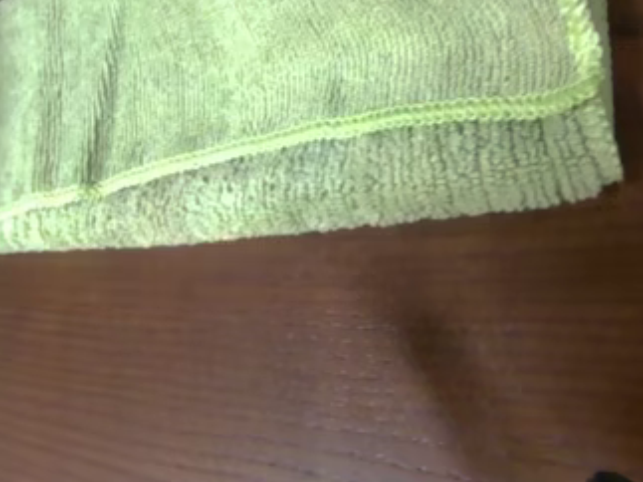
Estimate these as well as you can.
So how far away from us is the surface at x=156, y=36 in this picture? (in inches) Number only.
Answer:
7.7
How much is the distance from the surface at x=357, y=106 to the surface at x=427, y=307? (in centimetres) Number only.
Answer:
5.2
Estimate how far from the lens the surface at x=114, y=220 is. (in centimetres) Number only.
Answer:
19.4
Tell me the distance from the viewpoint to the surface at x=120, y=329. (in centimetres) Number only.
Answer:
19.9
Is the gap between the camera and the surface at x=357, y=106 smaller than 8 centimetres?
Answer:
no
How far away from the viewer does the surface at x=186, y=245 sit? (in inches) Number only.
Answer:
7.7
